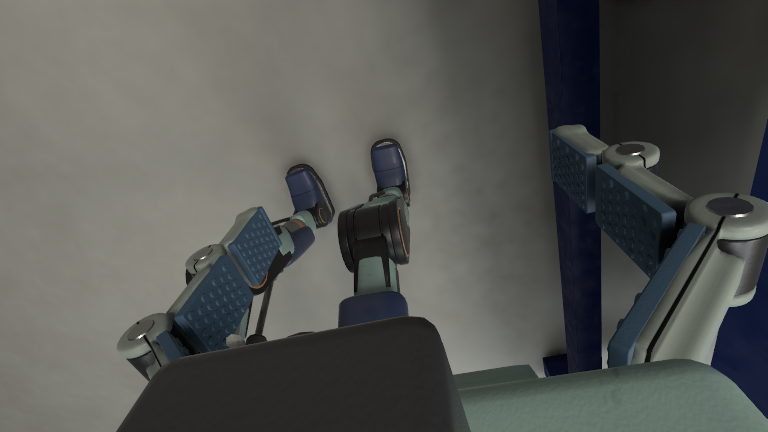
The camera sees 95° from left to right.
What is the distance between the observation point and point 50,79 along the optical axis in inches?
35.07

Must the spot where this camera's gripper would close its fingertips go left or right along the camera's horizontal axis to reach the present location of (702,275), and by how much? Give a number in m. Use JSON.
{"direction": "right", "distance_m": 0.061}

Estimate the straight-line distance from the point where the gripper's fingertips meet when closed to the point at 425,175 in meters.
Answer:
0.836

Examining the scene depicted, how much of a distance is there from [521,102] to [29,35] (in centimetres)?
119.9

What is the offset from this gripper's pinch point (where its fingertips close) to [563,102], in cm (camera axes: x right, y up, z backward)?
(29.3, 17.9, -42.1)

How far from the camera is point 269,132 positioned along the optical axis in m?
0.944

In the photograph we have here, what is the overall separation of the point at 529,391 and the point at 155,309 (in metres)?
1.560

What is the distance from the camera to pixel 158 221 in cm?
110.2

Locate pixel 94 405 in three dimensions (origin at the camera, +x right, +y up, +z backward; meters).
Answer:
(-1.349, -0.883, -1.643)

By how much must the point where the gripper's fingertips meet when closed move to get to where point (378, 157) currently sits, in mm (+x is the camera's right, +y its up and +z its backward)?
(-23, 141, -749)

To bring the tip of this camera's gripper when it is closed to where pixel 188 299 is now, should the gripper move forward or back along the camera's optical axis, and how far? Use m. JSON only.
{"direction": "back", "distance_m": 0.049}

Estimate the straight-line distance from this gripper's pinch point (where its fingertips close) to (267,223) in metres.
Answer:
0.070

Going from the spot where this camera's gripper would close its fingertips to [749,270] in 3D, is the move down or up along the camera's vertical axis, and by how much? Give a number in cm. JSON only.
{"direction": "down", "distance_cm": 2.4}

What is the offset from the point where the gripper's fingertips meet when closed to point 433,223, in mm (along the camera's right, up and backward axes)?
(142, -34, -904)

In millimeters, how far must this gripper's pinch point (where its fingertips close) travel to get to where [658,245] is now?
103

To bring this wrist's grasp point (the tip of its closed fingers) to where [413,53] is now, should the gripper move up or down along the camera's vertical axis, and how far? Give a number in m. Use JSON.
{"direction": "up", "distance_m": 0.373}

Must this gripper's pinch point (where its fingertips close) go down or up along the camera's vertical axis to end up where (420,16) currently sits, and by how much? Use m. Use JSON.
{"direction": "up", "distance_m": 0.438}

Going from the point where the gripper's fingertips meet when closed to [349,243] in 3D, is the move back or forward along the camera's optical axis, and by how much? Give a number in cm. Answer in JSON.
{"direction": "forward", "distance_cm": 33.5}

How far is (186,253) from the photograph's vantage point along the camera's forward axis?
1164 mm

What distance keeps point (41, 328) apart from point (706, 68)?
230.6 cm
